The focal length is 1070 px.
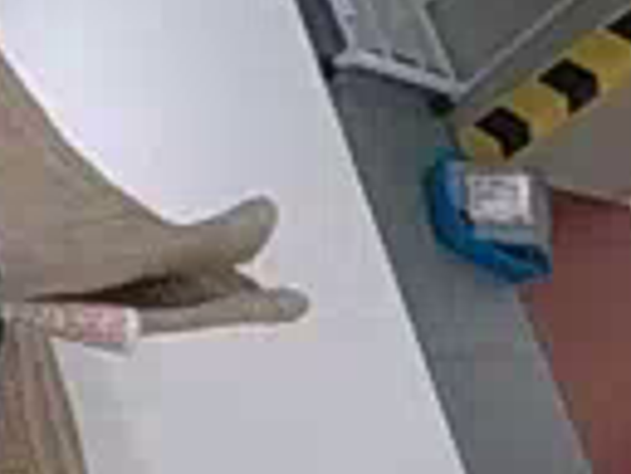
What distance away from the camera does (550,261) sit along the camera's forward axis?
2.57 metres

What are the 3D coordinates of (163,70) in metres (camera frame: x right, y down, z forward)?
(-0.067, -0.074, 0.485)

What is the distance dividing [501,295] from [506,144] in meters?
0.38

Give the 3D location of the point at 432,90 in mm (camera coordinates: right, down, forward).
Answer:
(282, -346, 2546)

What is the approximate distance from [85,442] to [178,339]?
0.214ft

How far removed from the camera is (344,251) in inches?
20.05

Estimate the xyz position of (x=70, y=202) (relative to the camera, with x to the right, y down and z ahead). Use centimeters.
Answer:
(-8.3, -1.1, 36.6)

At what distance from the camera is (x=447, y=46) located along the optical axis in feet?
8.29

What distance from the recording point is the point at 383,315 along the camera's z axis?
50.5cm

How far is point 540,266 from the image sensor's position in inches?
91.50

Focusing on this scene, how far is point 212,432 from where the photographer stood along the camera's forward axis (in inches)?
15.37

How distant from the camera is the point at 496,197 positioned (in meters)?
2.26

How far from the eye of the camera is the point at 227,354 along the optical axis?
1.370 ft

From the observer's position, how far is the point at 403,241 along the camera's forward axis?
7.022 ft
